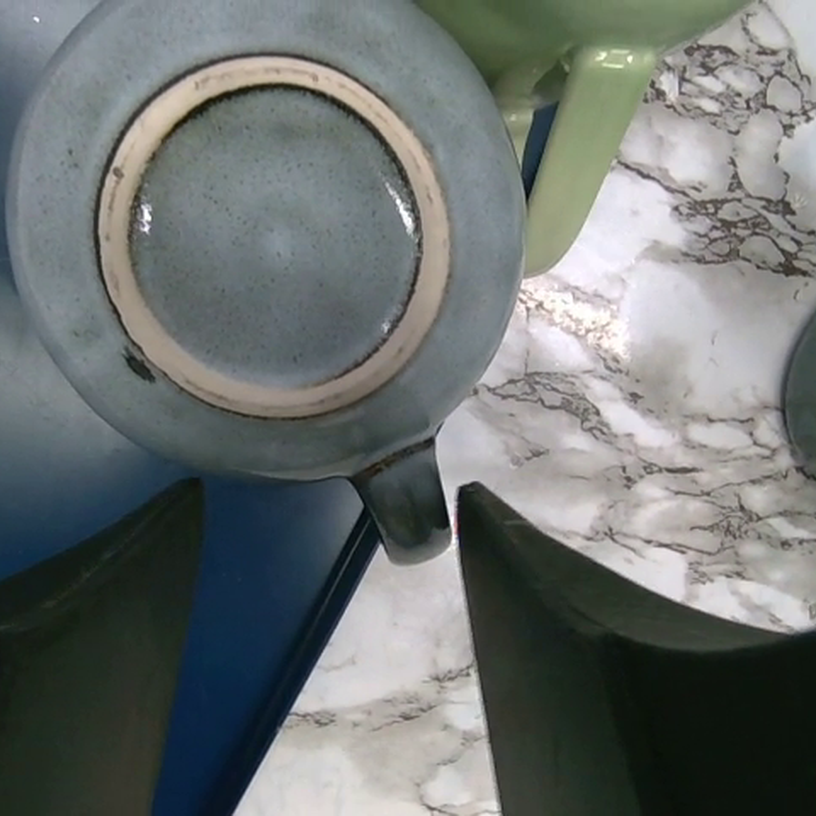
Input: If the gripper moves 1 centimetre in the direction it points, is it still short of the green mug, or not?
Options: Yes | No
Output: Yes
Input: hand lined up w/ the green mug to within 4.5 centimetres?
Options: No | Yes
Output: No
